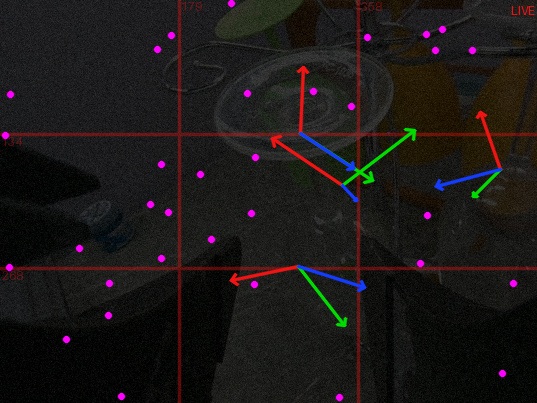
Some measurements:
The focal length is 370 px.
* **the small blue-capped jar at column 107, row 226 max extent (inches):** 3.5
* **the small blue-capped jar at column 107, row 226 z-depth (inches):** 23.9
